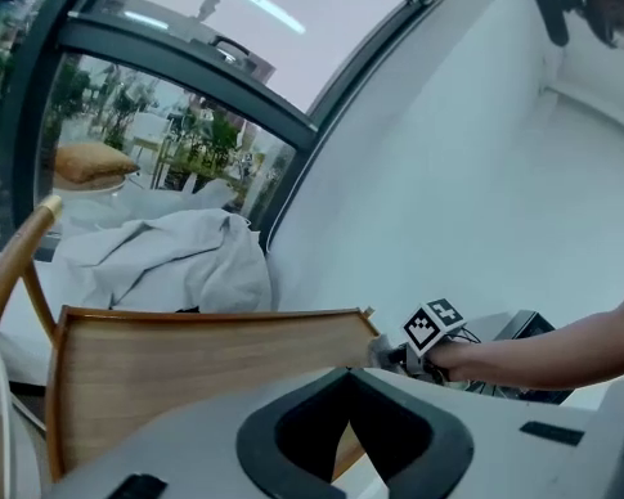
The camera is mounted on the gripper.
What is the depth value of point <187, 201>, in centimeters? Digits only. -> 73.5
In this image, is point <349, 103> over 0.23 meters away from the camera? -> Yep.
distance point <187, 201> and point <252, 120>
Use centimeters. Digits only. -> 41.3
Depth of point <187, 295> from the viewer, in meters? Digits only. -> 0.440
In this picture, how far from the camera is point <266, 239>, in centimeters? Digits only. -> 74.7
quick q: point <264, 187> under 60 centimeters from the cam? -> Nope.
